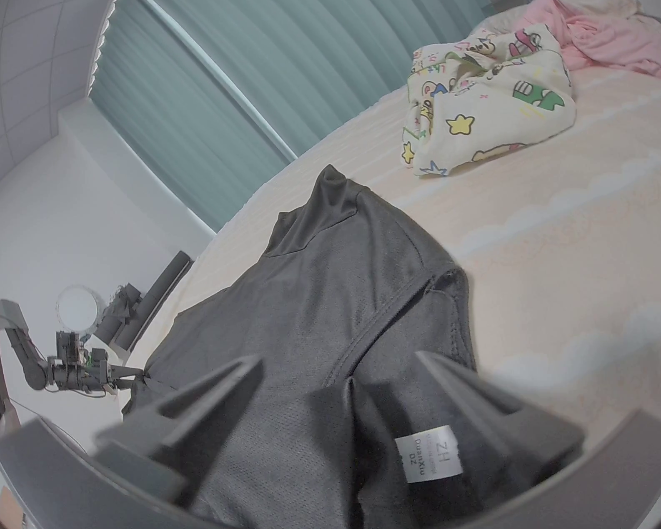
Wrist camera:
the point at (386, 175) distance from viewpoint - 242 mm
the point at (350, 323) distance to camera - 132 mm
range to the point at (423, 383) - 80 mm
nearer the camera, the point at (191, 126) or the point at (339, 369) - The point at (339, 369)
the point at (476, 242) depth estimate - 111 mm
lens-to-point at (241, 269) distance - 378 mm
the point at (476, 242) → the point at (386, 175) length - 163 mm
